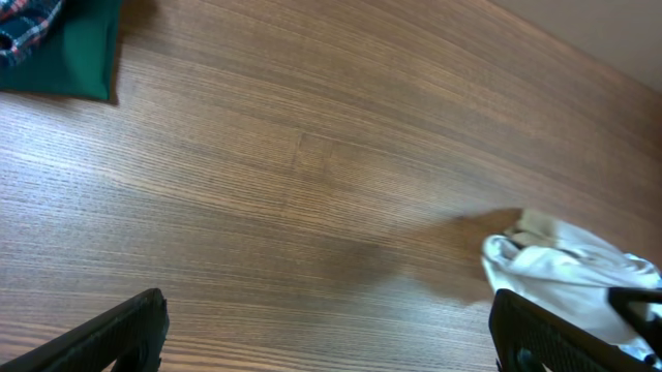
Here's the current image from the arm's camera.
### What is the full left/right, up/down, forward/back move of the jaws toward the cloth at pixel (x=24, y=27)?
21.7 cm left, 7.0 cm up and 19.0 cm forward.

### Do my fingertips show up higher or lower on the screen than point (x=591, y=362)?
Higher.

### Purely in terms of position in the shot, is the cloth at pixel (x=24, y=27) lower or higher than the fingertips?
Higher.

